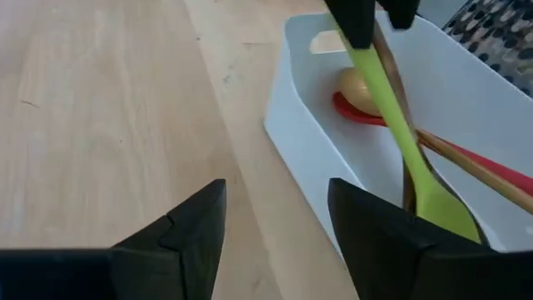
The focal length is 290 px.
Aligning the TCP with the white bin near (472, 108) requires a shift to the right.
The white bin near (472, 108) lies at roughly 207 mm from the camera.
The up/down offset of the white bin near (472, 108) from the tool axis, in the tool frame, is 5 mm up.
